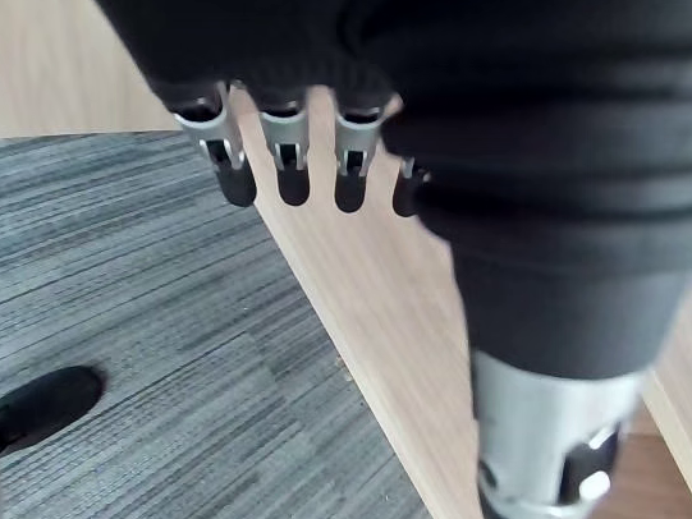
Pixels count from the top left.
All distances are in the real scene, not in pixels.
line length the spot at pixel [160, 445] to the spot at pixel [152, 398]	2.4 inches
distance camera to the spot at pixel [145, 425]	19.5 inches
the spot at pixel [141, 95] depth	18.5 inches
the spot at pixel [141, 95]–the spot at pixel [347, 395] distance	20.2 inches
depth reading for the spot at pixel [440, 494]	23.7 inches
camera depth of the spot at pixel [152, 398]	19.9 inches
